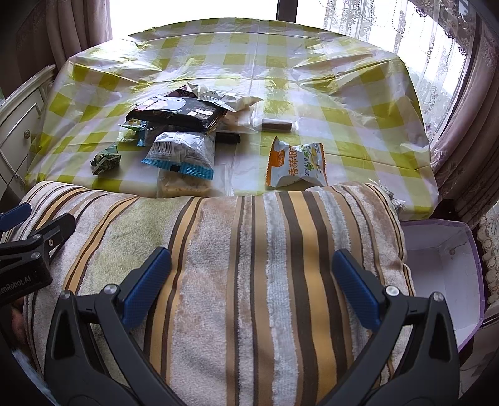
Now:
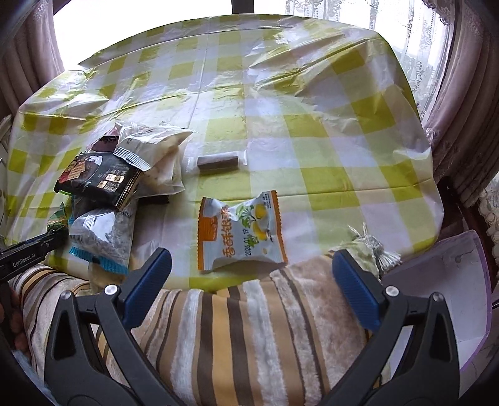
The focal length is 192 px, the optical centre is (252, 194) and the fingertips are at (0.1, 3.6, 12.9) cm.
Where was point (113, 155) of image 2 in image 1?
[197, 100]
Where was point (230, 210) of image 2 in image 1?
[294, 146]
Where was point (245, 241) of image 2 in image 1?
[305, 165]
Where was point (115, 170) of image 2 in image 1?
[203, 108]
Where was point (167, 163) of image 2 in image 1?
[242, 114]
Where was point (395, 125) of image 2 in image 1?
[403, 125]
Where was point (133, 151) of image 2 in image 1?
[219, 99]
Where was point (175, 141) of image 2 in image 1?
[249, 101]
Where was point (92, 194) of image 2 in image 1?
[178, 120]
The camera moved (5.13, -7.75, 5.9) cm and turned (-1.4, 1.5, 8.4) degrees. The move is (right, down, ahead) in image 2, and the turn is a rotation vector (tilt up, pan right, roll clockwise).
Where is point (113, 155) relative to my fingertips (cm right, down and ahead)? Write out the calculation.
Same point in image 1: (197, 100)
Lens distortion: too large to triangulate
Depth ≈ 16.4 cm
Right of the camera ≈ -14.9 cm
Down from the camera ≈ -4.1 cm
From the fingertips = (right, down, depth) - fingertips = (-14.9, -4.1, 16.4) - (0.1, 3.6, 12.9) = (-15.0, -7.7, 3.5) cm
Between the fingers? no
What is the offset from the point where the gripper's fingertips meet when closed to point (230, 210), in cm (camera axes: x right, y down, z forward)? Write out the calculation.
Same point in image 1: (294, 146)
Lens distortion: small
With the camera's turn undone = (294, 146) rotated by (1.4, -1.5, -8.4) degrees = (281, 136)
Disparity in y = 136 - 210 = -74 px
Pixels from centre = 136 - 194 = -58 px
Depth = (focal length × move down - pixels from centre × move ahead) / disparity = (192 × (-7.75) - (-58) × 5.9) / (-74) = (-1488 - (-342.2)) / (-74) = -1145.8 / (-74) = 15.5 cm
Right of the camera = (x - centre x) × depth / focal length = (230 - 252) × 15.5 / 192 = -1.8 cm
Down from the camera = (y - centre y) × depth / focal length = (210 - 194) × 15.5 / 192 = 1.3 cm
From the fingertips = (right, down, depth) - fingertips = (-1.8, 1.3, 15.5) - (0.1, 3.6, 12.9) = (-1.9, -2.3, 2.6) cm
Between the fingers? no
